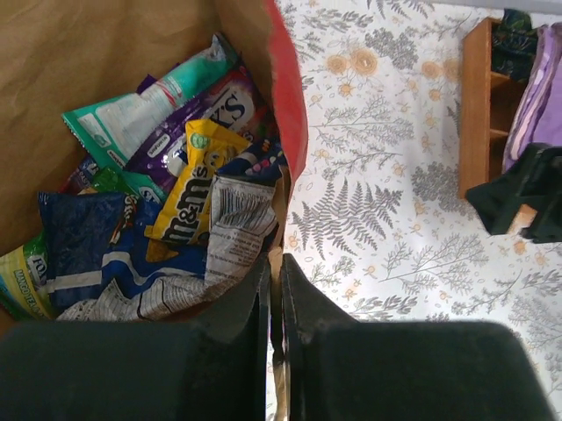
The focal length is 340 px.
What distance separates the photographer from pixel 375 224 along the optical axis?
1.458ft

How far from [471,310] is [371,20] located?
17.04 inches

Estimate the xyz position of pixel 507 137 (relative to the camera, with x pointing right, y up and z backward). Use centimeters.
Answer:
(30.3, 10.6, -45.6)

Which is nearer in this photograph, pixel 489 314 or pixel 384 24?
pixel 489 314

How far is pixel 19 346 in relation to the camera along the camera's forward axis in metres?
0.033

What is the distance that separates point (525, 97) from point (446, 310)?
0.969 feet

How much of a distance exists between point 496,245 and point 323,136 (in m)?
0.290

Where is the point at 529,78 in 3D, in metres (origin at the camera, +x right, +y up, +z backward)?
(0.339, 0.190, -0.464)

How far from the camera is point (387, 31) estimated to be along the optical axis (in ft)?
1.626

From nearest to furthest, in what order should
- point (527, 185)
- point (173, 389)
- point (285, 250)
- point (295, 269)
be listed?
point (173, 389) < point (295, 269) < point (527, 185) < point (285, 250)

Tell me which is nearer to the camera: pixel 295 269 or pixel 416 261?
pixel 295 269

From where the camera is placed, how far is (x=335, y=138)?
0.452m

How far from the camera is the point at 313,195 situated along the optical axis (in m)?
0.433

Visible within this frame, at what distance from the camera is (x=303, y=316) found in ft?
0.262

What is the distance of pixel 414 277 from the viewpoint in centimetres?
44.4

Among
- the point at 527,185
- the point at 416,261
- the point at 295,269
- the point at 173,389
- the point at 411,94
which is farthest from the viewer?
the point at 411,94

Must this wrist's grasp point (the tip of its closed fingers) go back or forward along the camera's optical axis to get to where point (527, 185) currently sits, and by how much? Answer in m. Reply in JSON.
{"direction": "forward", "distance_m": 0.172}

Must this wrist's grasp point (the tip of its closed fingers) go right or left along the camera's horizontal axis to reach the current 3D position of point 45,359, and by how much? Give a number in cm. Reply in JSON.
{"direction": "left", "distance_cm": 1.9}

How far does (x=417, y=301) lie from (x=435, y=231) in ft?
0.323

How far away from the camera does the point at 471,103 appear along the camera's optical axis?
0.480 m

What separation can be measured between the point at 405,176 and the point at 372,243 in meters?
0.105

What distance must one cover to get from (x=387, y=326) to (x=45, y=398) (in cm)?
3.2

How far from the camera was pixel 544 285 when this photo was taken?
0.484 meters

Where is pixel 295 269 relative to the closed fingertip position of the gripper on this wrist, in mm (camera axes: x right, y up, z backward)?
(8, 0, 31)

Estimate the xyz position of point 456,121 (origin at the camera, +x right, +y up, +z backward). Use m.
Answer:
(0.254, 0.138, -0.496)

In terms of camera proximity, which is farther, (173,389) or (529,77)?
(529,77)

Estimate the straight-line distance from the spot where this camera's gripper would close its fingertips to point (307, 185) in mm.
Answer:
292
